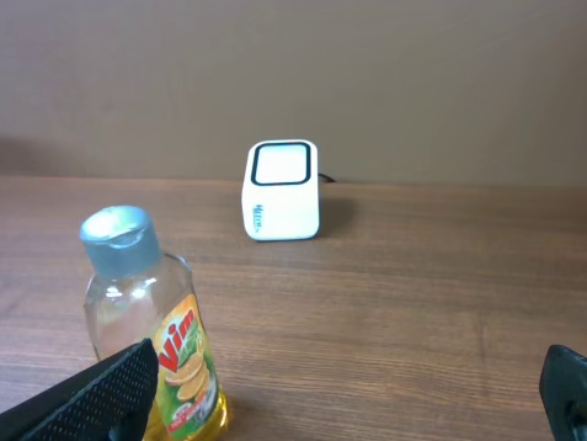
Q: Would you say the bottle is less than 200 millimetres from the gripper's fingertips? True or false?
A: True.
